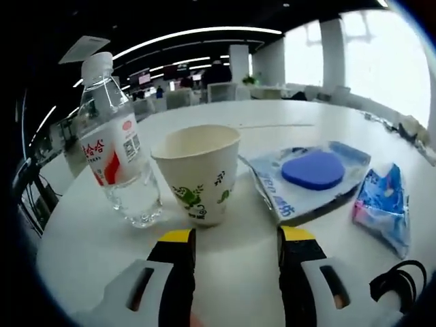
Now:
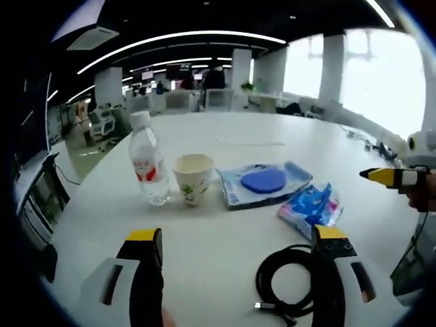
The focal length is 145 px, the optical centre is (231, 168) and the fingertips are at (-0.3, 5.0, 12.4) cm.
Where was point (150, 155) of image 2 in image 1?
[107, 128]
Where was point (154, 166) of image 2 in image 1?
[116, 151]
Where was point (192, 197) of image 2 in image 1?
[200, 212]
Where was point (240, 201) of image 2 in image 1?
[296, 209]
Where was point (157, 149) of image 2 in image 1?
[121, 115]
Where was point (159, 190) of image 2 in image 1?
[139, 200]
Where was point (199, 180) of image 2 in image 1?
[215, 175]
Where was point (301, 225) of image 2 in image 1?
[390, 230]
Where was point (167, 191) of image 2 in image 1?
[157, 201]
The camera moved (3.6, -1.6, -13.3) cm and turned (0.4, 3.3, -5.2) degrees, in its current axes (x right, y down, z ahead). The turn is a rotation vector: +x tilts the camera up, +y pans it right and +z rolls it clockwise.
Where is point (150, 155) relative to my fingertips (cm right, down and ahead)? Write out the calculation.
In image 1: (107, 128)
Lens distortion: too large to triangulate
Estimated depth ≈ 20.1 cm
Right of the camera ≈ -12.7 cm
Down from the camera ≈ -2.0 cm
Offset = (right, down, depth) - fingertips = (-12.7, -2.0, 20.1) - (-0.3, 5.0, 12.4) = (-12.4, -7.0, 7.7) cm
If I closed now, would that point be between the fingertips? no
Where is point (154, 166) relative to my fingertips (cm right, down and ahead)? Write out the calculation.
In image 1: (116, 151)
Lens distortion: too large to triangulate
Estimated depth ≈ 21.2 cm
Right of the camera ≈ -12.5 cm
Down from the camera ≈ -0.3 cm
Offset = (right, down, depth) - fingertips = (-12.5, -0.3, 21.2) - (-0.3, 5.0, 12.4) = (-12.2, -5.3, 8.8) cm
If I closed now, would that point be between the fingertips? no
